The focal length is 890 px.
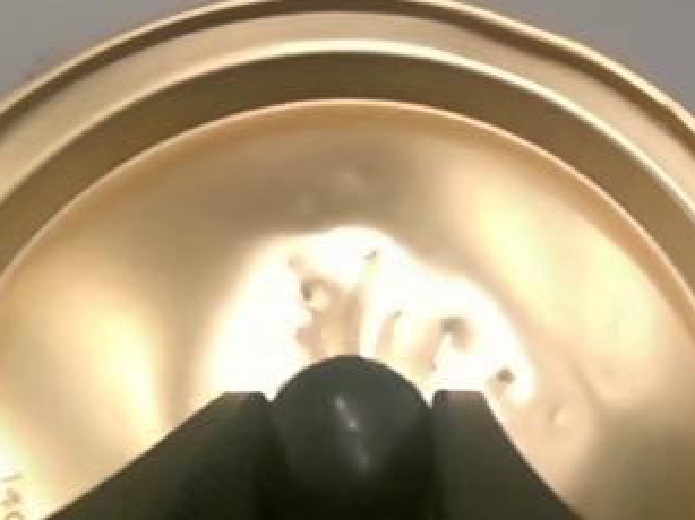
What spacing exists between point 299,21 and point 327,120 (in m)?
0.02

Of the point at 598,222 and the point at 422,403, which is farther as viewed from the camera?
the point at 598,222

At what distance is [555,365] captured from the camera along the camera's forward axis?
0.14 m

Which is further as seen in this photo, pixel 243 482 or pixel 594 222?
pixel 594 222

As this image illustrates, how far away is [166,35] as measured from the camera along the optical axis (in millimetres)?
151

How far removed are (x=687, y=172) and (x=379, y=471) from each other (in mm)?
75

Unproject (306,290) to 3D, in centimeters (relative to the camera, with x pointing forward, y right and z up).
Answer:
(14.7, -0.6, -0.5)

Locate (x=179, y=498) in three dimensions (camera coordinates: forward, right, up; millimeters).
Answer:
(92, -16, -24)

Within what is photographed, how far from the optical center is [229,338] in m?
0.15

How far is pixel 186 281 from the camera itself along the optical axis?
14.9 cm

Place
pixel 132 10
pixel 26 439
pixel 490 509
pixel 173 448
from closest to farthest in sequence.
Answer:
pixel 490 509, pixel 173 448, pixel 26 439, pixel 132 10

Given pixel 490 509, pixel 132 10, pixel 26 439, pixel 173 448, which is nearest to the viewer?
pixel 490 509

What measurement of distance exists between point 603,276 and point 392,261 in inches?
1.42

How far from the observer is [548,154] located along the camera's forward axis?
0.15m

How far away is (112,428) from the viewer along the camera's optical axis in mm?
143

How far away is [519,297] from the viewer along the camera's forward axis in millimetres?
146

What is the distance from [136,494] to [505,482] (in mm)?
38

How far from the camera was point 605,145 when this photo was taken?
0.482 feet

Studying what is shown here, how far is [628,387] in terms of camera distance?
142mm

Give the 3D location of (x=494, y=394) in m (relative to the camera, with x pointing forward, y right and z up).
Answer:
(0.142, 0.024, -0.022)

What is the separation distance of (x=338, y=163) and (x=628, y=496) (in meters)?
0.07

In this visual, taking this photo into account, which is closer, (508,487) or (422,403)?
(508,487)

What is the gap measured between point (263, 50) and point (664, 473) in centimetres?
9.6
